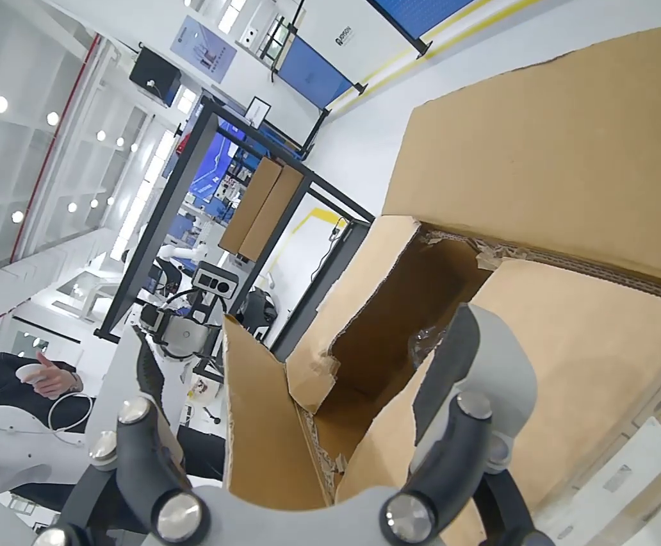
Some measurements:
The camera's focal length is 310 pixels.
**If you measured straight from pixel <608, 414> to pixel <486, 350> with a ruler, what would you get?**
They're about 10.2 cm apart.

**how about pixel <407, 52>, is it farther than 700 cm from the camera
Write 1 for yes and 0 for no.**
0

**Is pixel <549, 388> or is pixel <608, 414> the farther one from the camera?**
It would be pixel <549, 388>.

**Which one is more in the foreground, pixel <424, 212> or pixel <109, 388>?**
It looks like pixel <109, 388> is nearer.

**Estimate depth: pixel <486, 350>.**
Estimated at 8.2 cm.

